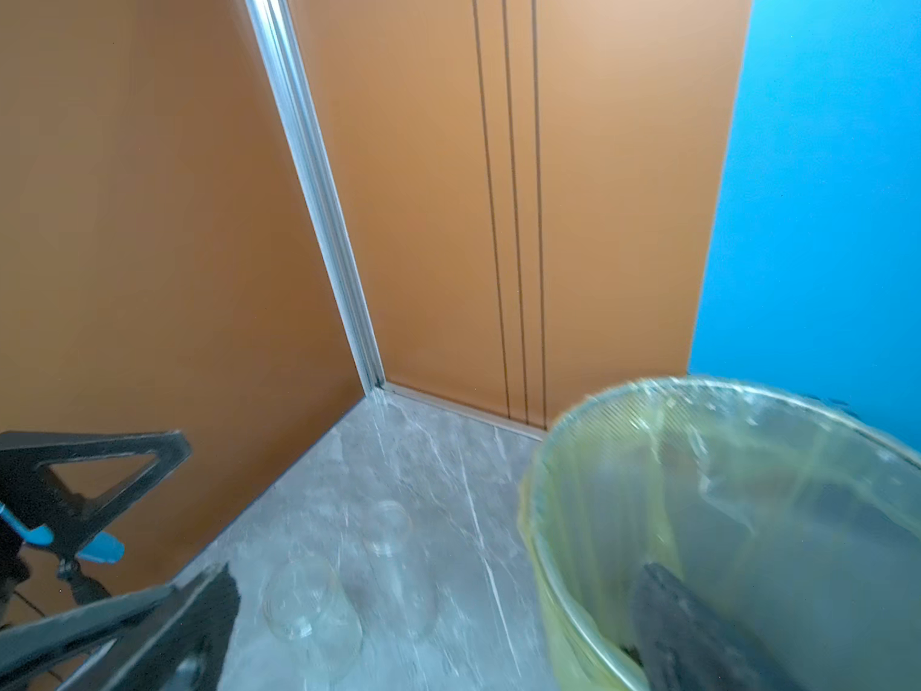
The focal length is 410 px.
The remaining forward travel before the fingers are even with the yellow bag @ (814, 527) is 171 mm.
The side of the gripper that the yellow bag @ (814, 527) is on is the right.
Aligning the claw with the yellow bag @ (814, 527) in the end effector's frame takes 301 mm right and 171 mm down.
